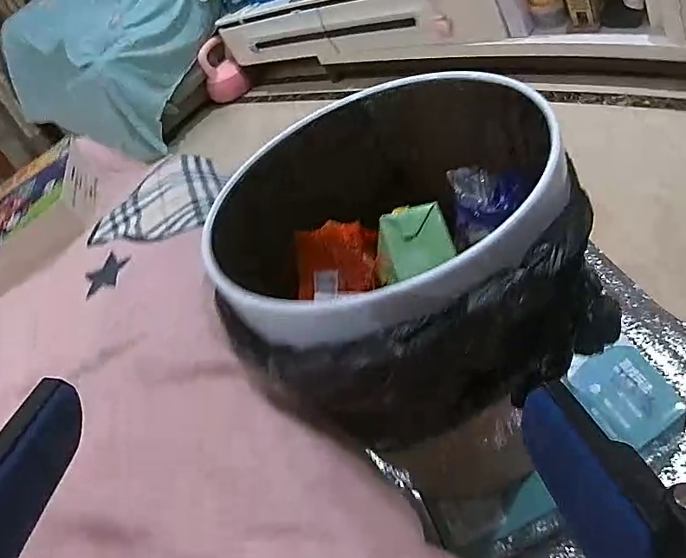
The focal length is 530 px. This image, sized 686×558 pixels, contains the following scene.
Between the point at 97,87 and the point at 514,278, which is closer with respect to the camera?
the point at 514,278

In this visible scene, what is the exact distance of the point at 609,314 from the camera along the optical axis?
0.705 feet

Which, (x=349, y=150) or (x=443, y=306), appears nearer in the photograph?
(x=443, y=306)

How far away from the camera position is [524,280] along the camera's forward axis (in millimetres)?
193

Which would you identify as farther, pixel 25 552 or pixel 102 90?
pixel 102 90

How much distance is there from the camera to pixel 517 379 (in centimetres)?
21.9

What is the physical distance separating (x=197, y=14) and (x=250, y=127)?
1.728ft

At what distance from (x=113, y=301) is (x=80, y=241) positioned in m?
0.131

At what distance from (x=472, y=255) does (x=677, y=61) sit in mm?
1096

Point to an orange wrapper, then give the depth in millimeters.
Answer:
(334, 258), 339 millimeters

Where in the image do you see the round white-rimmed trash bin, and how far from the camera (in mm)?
(386, 293), 201 mm

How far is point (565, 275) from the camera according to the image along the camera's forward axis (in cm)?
20.2

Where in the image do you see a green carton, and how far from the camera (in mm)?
[415, 236], 266 mm

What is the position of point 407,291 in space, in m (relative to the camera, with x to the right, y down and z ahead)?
(0.024, 0.005, 0.199)

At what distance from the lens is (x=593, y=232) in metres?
0.833

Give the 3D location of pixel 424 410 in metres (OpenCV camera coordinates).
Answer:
(0.034, 0.054, 0.213)

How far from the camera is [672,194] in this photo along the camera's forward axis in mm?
796

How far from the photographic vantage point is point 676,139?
870 millimetres

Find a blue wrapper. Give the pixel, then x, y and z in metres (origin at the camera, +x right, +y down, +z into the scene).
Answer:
(486, 193), at (0.085, -0.049, 0.305)

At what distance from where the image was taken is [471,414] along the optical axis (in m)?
0.223

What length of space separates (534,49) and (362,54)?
0.562 m
